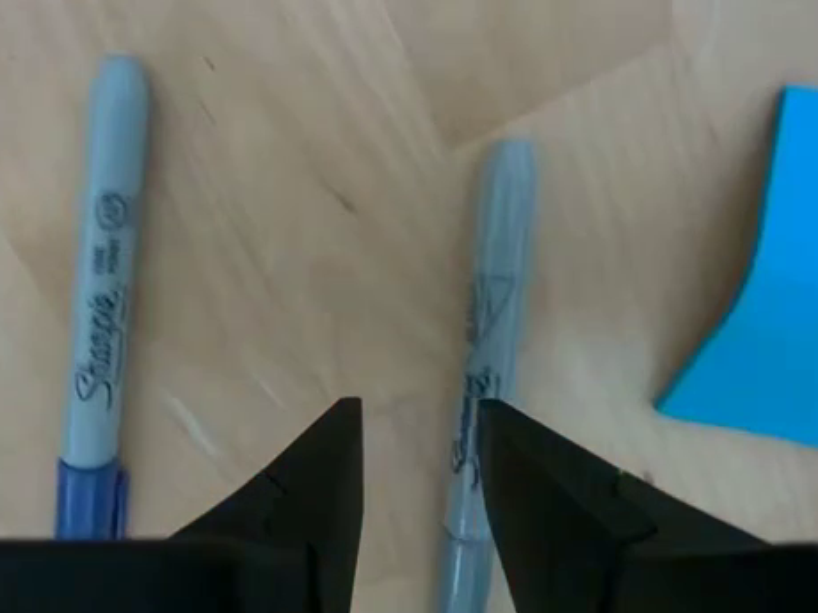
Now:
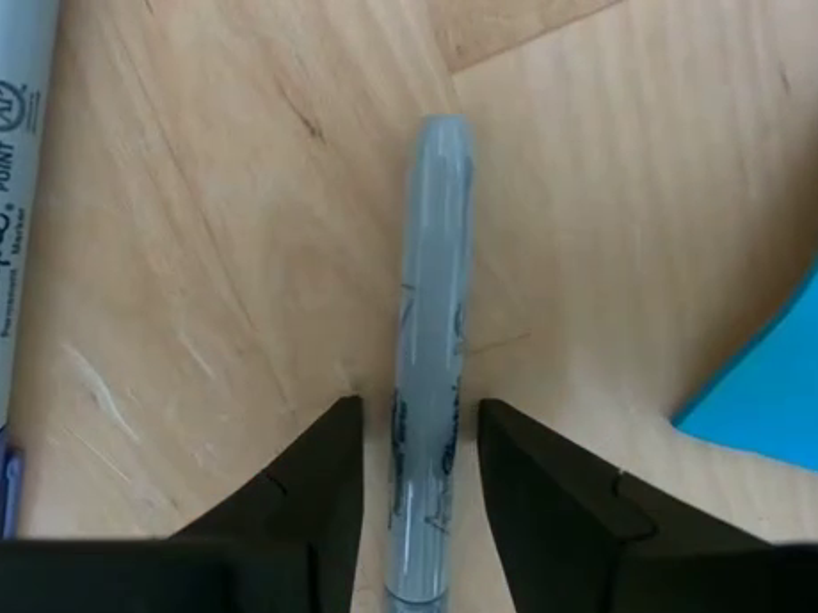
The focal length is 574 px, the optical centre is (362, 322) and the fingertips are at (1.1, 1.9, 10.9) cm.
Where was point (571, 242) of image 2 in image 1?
[556, 270]
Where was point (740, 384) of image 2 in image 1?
[704, 373]
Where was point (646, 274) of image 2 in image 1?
[619, 290]
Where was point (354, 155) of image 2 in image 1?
[380, 221]
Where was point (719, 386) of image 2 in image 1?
[688, 376]
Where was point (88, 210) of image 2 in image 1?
[172, 283]
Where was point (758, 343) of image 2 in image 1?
[713, 339]
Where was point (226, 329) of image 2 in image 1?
[287, 363]
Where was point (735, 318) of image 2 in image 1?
[695, 319]
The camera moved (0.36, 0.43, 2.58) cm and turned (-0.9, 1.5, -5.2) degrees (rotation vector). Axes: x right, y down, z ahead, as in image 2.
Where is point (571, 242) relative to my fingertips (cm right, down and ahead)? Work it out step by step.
In image 1: (556, 270)
Lens distortion: small
With the camera's turn undone = (556, 270) rotated by (0.9, -1.5, 5.2) degrees = (544, 278)
Parallax in y = 278 - 242 = 36 px
Pixels from centre = 278 - 322 = -44 px
Depth = (focal length * move down - pixels from centre * move ahead) / parallax = (574 * 0.43 - (-44) * 2.58) / 36 = (246.82 - (-113.52)) / 36 = 360.34 / 36 = 10.0 cm
Right of the camera = (x - centre x) * depth / focal length = (571 - 362) * 10.0 / 574 = 3.6 cm
Down from the camera = (y - centre y) * depth / focal length = (242 - 322) * 10.0 / 574 = -1.4 cm
From the fingertips = (right, down, depth) - fingertips = (3.6, -1.4, 10.0) - (1.1, 1.9, 10.9) = (2.5, -3.3, -0.9) cm
Is that point where the fingertips would close? no
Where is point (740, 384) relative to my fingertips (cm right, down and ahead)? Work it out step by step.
In image 1: (704, 373)
Lens distortion: small
With the camera's turn undone = (704, 373) rotated by (0.9, -1.5, 5.2) degrees = (678, 393)
Parallax in x = 678 - 740 = -62 px
Pixels from centre = 678 - 362 = 316 px
Depth = (focal length * move right - pixels from centre * move ahead) / parallax = (574 * 0.36 - 316 * 2.58) / (-62) = (206.64 - 815.28) / (-62) = -608.64 / (-62) = 9.8 cm
Right of the camera = (x - centre x) * depth / focal length = (740 - 362) * 9.8 / 574 = 6.5 cm
Down from the camera = (y - centre y) * depth / focal length = (384 - 322) * 9.8 / 574 = 1.1 cm
From the fingertips = (right, down, depth) - fingertips = (6.5, 1.1, 9.8) - (1.1, 1.9, 10.9) = (5.4, -0.8, -1.1) cm
Is that point where the fingertips would close? no
